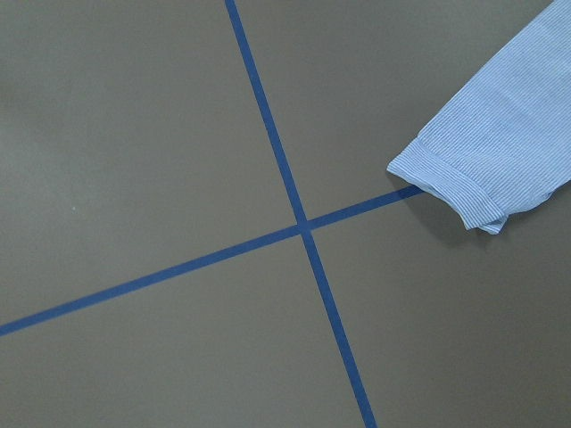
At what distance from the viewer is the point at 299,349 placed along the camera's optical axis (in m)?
0.384

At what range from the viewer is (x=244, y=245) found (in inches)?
15.86

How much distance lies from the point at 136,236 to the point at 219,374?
15.7cm

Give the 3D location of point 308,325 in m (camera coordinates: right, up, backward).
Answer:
(0.021, -0.102, -0.387)

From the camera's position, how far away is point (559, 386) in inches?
14.14

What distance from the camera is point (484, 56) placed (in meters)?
0.411

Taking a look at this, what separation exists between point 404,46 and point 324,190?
0.168 meters

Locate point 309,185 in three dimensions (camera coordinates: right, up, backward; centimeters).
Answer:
(2.3, 3.1, -40.7)

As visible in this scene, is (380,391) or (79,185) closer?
(380,391)

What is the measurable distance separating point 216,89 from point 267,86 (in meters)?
0.053

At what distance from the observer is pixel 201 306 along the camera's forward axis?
0.398m

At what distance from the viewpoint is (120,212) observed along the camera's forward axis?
42.1 cm

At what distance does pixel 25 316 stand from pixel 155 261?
0.144 metres

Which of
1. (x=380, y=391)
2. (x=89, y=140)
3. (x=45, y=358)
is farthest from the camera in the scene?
(x=89, y=140)

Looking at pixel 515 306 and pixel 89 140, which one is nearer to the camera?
pixel 515 306

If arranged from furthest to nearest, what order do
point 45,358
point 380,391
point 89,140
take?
point 89,140 → point 45,358 → point 380,391

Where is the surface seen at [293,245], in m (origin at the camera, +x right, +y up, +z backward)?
(0.007, -0.028, -0.399)

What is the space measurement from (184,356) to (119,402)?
7.5cm

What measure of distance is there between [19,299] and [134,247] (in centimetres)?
13.0

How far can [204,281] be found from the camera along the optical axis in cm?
40.1

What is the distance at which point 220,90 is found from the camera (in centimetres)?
43.1

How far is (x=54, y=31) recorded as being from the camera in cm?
46.1

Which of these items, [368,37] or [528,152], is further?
[368,37]
